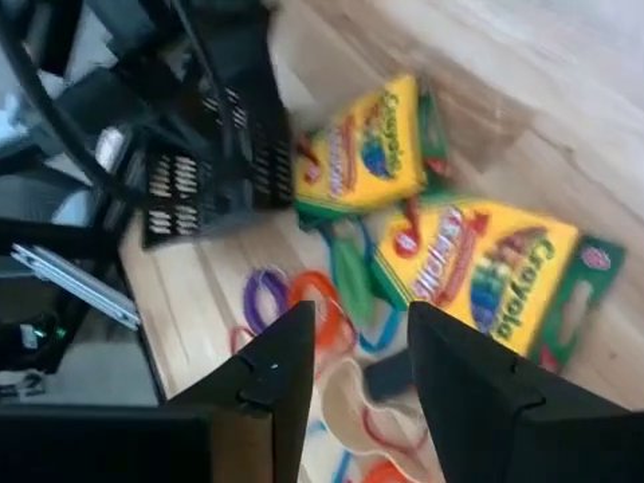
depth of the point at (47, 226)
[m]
0.487 m
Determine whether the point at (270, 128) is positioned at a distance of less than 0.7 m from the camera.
yes
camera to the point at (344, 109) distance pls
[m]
0.300 m
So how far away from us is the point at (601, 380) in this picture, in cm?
18.8 cm
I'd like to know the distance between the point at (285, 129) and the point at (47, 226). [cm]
33.5 cm
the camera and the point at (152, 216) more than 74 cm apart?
no
